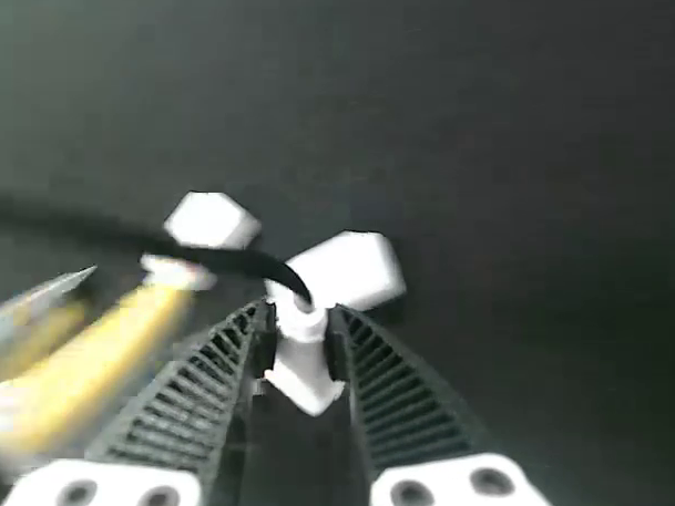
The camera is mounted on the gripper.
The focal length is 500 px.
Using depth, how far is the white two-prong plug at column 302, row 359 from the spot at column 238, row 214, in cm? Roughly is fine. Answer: Straight line: 15 centimeters.
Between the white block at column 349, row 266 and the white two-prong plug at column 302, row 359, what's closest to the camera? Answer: Should be the white two-prong plug.
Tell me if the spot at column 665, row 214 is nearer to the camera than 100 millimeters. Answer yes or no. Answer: no
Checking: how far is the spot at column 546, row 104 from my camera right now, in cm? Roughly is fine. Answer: About 23 centimeters from the camera.
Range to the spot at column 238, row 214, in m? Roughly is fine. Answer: 0.27 meters from the camera.
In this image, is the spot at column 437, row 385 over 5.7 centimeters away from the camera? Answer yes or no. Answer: yes
